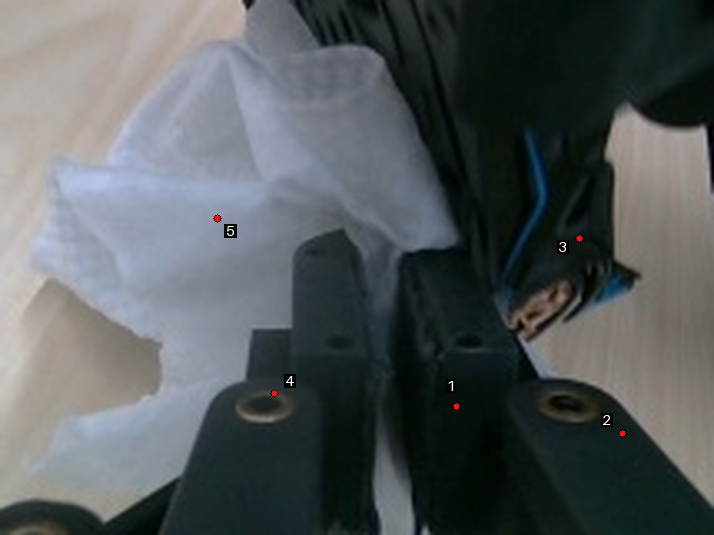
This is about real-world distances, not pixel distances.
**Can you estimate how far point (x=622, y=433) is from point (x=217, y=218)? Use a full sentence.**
A straight line from point (x=217, y=218) to point (x=622, y=433) would be 6.1 centimeters long.

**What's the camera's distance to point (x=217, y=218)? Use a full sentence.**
The range from the camera to point (x=217, y=218) is 10.1 centimeters.

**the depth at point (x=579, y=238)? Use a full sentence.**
Looking through the camera, point (x=579, y=238) is about 10.8 centimeters away.

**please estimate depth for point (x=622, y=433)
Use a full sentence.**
Point (x=622, y=433) has a depth from the camera of 6.3 centimeters.

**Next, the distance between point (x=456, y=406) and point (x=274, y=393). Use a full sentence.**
The 3D distance between point (x=456, y=406) and point (x=274, y=393) comes to 1.9 centimeters.

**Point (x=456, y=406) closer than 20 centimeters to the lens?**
yes

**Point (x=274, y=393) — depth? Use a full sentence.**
From the viewpoint of this photo, point (x=274, y=393) is 7.0 centimeters away.

